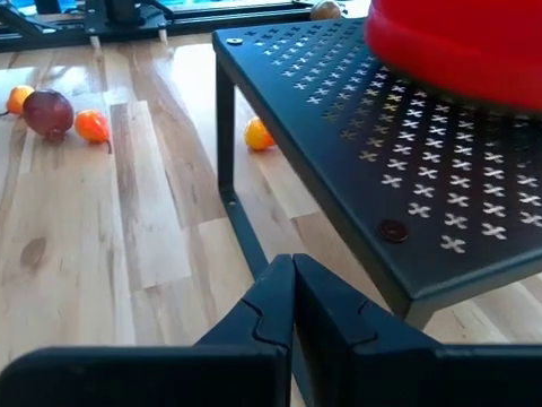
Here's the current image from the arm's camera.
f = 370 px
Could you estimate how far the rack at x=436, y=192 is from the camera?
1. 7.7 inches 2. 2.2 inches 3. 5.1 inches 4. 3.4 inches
3
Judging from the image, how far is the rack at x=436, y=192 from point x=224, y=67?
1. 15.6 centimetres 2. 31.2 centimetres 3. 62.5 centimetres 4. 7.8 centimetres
1
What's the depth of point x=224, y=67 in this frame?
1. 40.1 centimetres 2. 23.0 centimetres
2
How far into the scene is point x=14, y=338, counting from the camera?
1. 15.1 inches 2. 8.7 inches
2
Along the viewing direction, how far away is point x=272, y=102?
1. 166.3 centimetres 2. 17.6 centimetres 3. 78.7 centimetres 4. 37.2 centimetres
2
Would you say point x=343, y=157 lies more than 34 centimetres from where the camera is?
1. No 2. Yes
1
